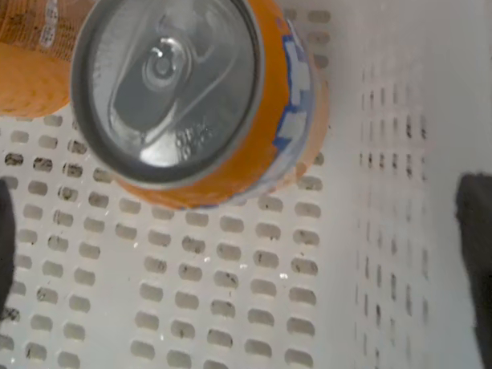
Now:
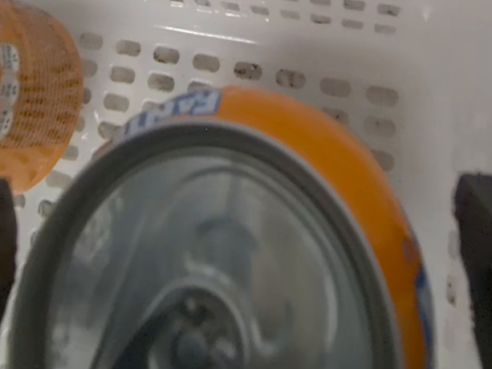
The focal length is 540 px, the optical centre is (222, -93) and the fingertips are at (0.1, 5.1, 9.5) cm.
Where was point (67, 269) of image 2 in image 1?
[99, 42]
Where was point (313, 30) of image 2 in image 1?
out of view
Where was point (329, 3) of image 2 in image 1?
out of view
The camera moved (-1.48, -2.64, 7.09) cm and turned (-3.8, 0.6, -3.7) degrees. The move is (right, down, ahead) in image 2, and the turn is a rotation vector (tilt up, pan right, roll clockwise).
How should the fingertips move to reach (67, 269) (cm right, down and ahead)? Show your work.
Same point in image 1: (99, 42)
Lens distortion: small
Without the rotation = (99, 42) rotated by (3.8, -0.6, 3.7) degrees = (88, -3)
Shift in y = -3 - 269 = -272 px
Pixels from centre = -3 - (-93) = 90 px
Depth = (focal length · move down - pixels from centre · move ahead) / shift = (540 · (-2.64) - 90 · 7.09) / (-272) = (-1425.6 - 638.1) / (-272) = -2063.7 / (-272) = 7.6 cm
Right of the camera ≈ -2.2 cm
Down from the camera ≈ 4.8 cm
Offset = (right, down, depth) - fingertips = (-2.2, 4.8, 7.6) - (0.1, 5.1, 9.5) = (-2.3, -0.3, -1.9) cm
Between the fingers? maybe
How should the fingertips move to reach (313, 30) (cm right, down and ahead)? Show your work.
Same point in image 1: out of view, so can't triangulate
Depth ≈ 18.7 cm
Right of the camera ≈ 3.1 cm
Down from the camera ≈ 4.0 cm
Offset = (right, down, depth) - fingertips = (3.1, 4.0, 18.7) - (0.1, 5.1, 9.5) = (3.0, -1.1, 9.2) cm
Between the fingers? no
